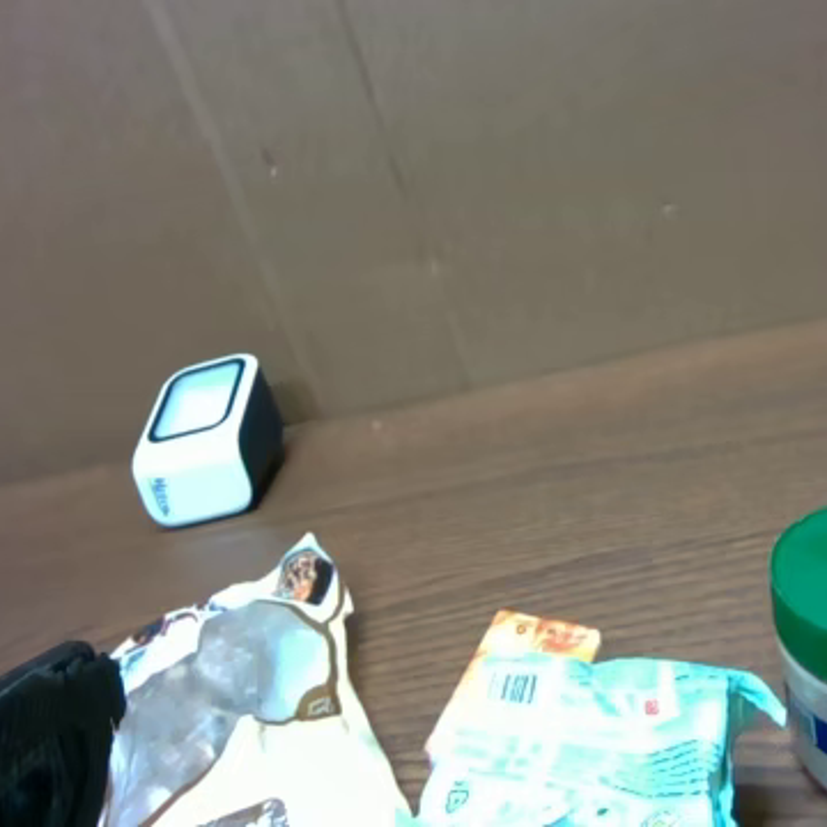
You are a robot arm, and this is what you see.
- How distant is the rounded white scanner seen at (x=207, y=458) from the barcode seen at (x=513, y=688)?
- about 354 mm
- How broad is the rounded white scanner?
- about 117 mm
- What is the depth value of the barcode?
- about 281 mm
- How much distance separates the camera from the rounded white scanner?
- about 549 mm
